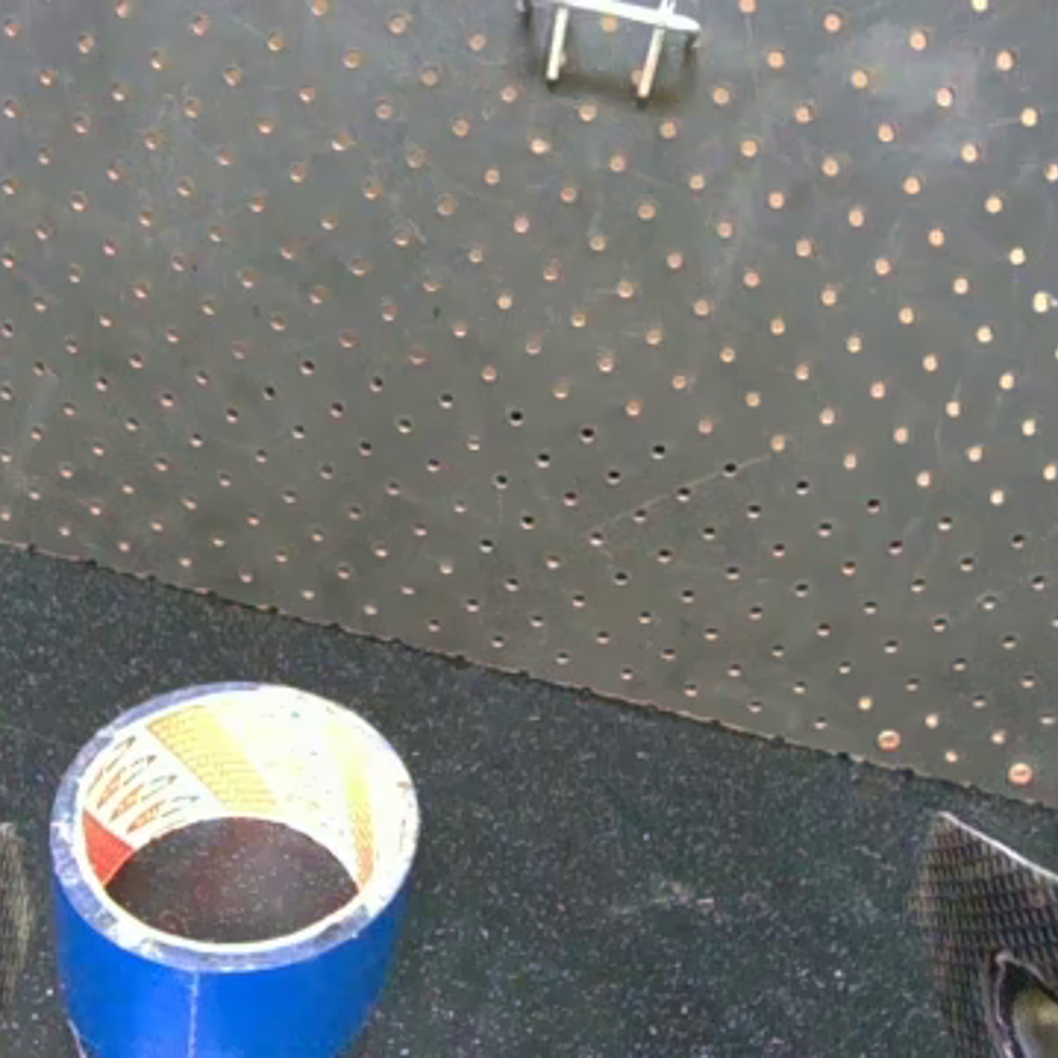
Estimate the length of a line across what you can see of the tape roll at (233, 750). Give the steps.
True size ≈ 7.8 cm
Edges: (54, 871), (407, 871)
Size in the image = 407 - 54 = 353 px
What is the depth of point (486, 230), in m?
0.315
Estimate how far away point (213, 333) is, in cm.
34.5
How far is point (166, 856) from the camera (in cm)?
27.8
